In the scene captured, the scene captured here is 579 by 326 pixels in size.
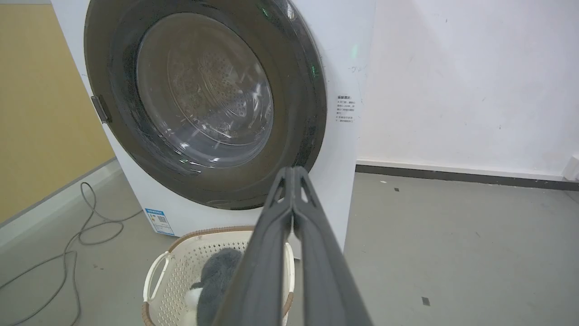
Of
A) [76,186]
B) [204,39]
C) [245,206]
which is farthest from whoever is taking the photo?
[76,186]

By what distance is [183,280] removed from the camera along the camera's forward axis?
1.821 feet

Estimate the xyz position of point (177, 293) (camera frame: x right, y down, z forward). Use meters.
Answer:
(-0.269, 0.323, 0.529)

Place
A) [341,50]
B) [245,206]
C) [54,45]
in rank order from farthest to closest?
[54,45] → [245,206] → [341,50]

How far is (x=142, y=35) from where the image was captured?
40.4 centimetres

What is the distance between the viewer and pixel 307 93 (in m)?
0.345

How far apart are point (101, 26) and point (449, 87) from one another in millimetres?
987

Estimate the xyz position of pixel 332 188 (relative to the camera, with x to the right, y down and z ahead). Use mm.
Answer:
(93, 60, 476)

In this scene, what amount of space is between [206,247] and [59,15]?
605 mm

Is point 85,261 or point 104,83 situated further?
point 85,261

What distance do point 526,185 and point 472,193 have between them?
253 millimetres

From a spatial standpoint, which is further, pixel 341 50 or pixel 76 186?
pixel 76 186

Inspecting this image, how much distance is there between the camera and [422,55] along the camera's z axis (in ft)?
2.443

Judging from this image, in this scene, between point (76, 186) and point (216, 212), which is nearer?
point (216, 212)

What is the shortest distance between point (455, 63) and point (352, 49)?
636 mm

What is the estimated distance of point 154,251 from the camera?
2.365 ft

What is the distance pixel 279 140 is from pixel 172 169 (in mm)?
280

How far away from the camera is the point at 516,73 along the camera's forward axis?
0.708m

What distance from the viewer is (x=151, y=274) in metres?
0.462

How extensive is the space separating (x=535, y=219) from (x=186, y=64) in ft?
3.894

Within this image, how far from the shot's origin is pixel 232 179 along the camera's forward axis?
49.3 centimetres

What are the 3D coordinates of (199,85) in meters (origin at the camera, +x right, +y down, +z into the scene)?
(-0.194, -0.162, 0.478)

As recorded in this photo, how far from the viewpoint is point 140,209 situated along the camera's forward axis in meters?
0.903
